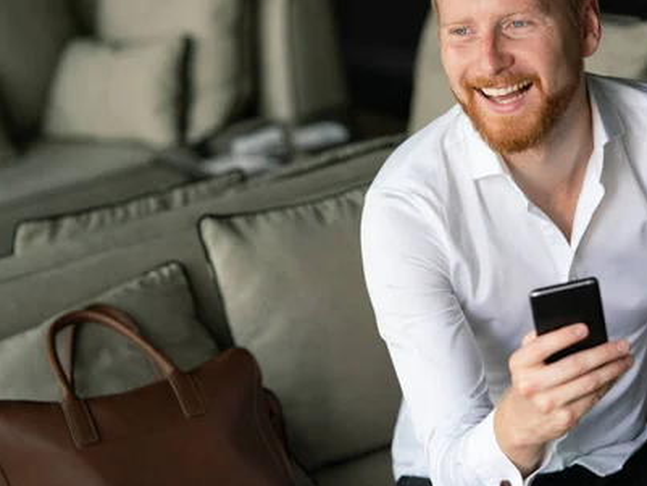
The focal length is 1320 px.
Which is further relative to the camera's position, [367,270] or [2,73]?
[2,73]

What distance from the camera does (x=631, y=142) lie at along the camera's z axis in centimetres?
166

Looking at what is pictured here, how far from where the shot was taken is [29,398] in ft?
5.99

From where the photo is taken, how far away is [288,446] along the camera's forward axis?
1909 millimetres

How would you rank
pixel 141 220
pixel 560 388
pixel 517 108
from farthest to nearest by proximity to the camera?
pixel 141 220
pixel 517 108
pixel 560 388

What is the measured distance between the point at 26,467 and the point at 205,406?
24 cm

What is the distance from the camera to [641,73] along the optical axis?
239 cm

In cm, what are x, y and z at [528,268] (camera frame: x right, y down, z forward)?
(25, 3, 161)

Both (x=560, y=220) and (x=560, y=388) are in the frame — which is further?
(x=560, y=220)

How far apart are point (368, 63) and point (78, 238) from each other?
3.00 m

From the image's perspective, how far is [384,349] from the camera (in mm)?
1985

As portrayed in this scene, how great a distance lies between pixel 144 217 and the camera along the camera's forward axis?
6.92ft

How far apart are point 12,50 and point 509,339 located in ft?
8.34

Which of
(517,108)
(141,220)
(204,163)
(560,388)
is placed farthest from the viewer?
(204,163)

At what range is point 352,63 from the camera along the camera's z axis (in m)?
5.04

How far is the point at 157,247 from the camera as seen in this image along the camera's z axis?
79.4 inches

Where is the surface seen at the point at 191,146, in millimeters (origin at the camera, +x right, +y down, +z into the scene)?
(-374, -274, 3724)

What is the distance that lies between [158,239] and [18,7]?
2027mm

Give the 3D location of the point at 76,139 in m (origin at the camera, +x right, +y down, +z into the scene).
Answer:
(-0.72, -0.30, 3.83)

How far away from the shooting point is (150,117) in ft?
12.1

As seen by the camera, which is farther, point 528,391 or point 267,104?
point 267,104

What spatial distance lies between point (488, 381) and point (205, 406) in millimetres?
373

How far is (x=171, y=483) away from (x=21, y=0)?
2.47m
